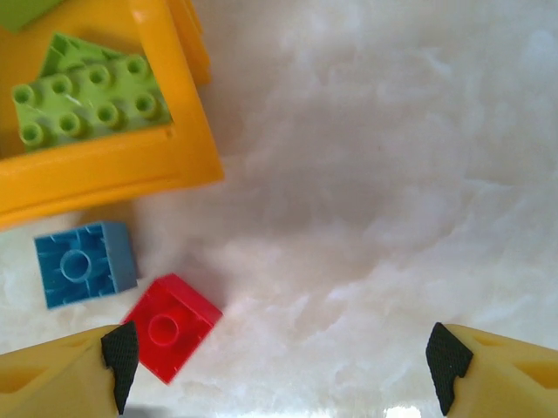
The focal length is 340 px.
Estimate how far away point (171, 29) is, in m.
0.098
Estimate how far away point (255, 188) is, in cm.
16.5
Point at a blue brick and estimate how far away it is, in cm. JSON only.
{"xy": [85, 261], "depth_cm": 15.2}
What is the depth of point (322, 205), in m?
0.163
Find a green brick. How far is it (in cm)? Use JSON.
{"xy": [109, 97], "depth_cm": 14.1}
